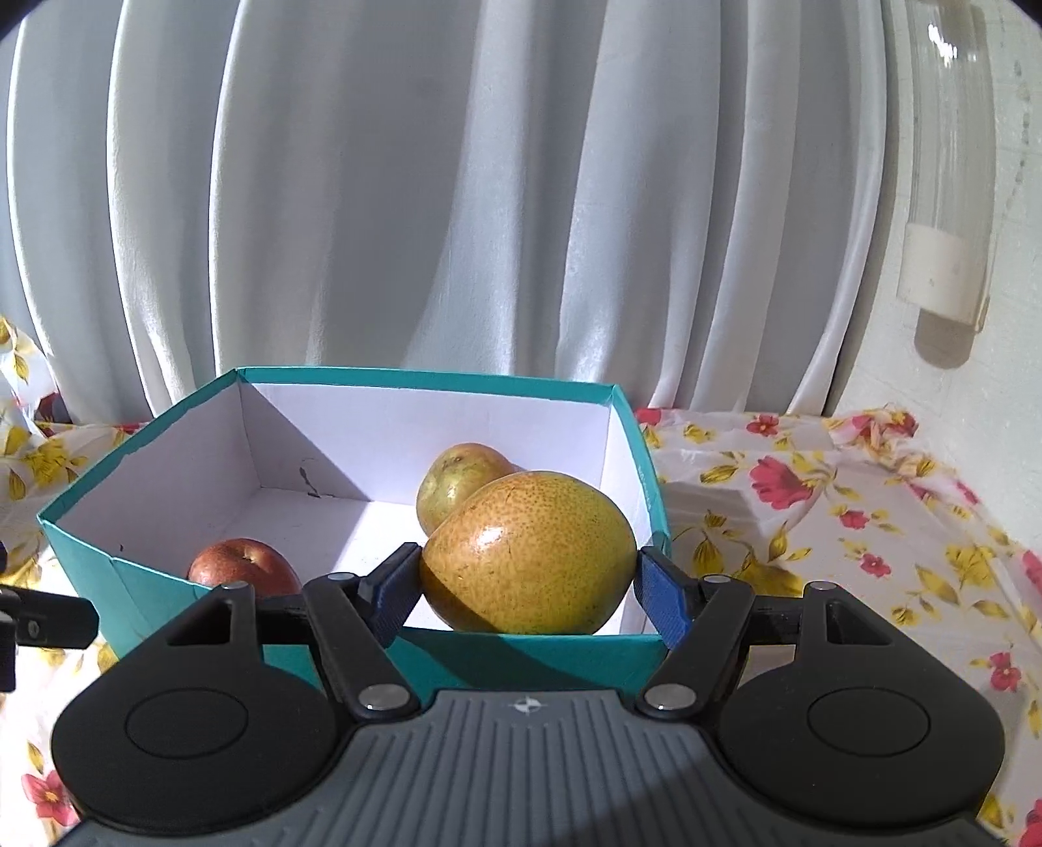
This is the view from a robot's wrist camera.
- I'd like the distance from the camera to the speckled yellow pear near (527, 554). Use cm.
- 11.6 cm
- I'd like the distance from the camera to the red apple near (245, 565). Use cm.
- 21.8 cm
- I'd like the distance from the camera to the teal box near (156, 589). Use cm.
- 13.6 cm
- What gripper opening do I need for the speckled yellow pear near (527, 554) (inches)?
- 2.3 in
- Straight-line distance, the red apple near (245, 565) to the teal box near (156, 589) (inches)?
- 3.3 in
